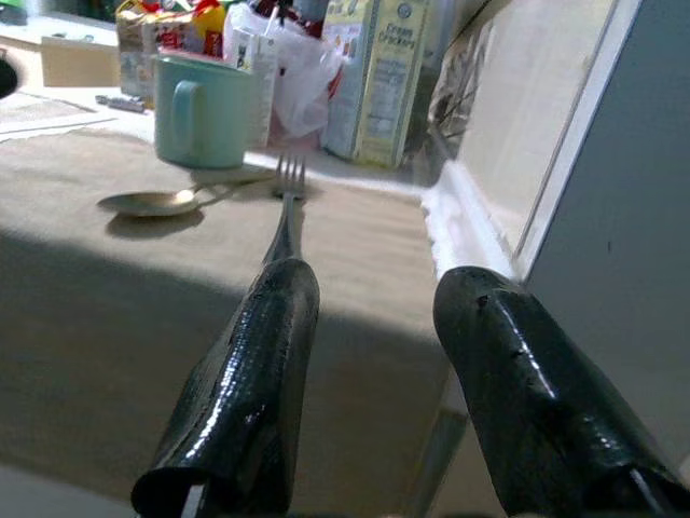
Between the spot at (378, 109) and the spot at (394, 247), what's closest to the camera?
the spot at (394, 247)
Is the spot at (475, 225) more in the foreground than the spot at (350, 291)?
nope
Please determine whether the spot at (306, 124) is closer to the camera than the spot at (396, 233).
nope
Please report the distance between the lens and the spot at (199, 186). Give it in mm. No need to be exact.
around 316 millimeters
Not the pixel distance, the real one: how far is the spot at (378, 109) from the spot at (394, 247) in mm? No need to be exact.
around 261 millimeters
